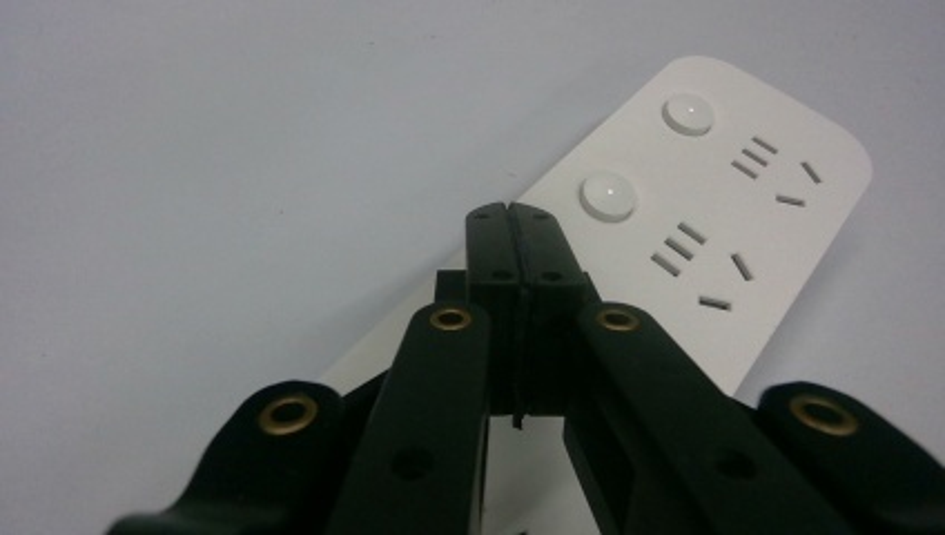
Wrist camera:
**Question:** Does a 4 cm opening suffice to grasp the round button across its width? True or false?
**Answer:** True.

